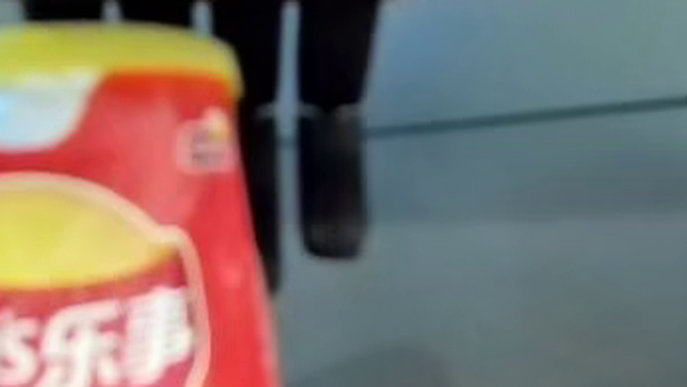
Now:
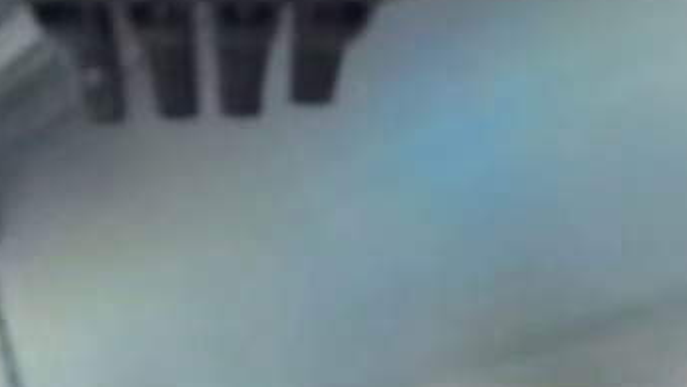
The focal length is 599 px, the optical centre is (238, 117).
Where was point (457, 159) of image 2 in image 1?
out of view
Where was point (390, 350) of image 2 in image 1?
hidden
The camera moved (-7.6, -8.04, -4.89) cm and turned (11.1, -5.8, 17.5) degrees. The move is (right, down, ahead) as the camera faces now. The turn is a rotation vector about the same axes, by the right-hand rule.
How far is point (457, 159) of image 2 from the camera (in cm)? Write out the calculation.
Match in image 1: out of view, so can't triangulate
Estimated depth ≈ 34.7 cm
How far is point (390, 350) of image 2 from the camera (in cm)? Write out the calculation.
Match in image 1: hidden, so can't triangulate
Estimated depth ≈ 35.4 cm
